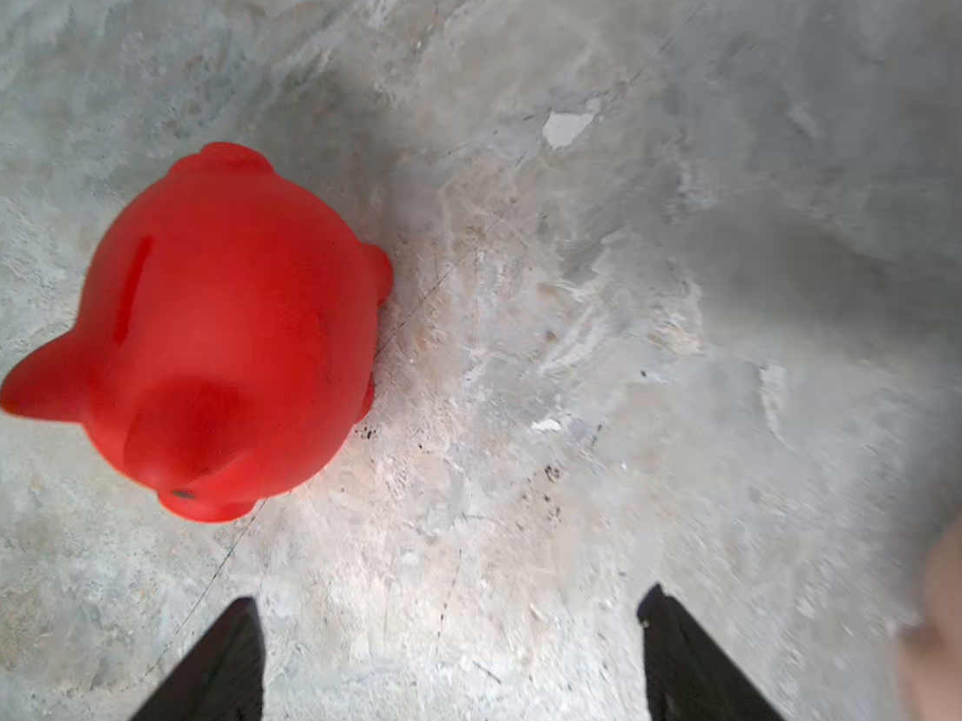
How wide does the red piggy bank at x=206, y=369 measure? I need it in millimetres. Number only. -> 100
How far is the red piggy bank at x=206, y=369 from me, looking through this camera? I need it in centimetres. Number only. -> 17.5
